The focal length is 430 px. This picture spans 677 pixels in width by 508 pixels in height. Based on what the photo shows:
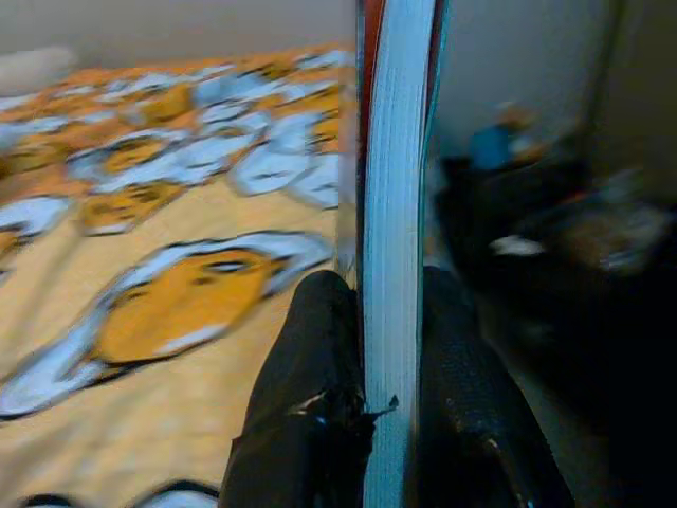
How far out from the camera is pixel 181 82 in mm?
980

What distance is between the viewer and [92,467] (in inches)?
10.38

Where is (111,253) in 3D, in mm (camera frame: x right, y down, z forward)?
(-233, 2, 440)

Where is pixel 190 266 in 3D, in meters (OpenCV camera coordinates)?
(-0.136, 0.014, 0.397)

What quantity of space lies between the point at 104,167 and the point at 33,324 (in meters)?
0.38

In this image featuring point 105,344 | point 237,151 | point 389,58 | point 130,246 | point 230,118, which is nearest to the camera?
point 389,58

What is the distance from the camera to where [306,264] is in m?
0.38

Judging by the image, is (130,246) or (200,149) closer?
(130,246)

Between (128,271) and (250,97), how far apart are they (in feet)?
1.92

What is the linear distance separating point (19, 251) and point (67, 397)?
26.2cm

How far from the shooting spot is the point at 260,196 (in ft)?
1.63

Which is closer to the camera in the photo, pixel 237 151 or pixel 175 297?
pixel 175 297

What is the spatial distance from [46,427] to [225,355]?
4.88 inches

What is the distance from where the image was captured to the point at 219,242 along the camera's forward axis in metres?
0.42

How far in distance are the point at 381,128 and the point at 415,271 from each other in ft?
0.07

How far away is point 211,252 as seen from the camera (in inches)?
16.12

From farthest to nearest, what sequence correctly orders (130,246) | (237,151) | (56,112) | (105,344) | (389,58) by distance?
(56,112) → (237,151) → (130,246) → (105,344) → (389,58)

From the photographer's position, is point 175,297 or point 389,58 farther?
point 175,297

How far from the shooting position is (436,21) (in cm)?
6.7

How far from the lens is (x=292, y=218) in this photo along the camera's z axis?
44.4 cm

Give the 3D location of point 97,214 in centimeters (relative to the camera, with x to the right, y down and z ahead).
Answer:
(-29.1, -4.5, 52.0)

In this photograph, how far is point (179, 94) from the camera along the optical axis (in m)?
0.88

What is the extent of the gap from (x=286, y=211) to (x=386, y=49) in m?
0.40
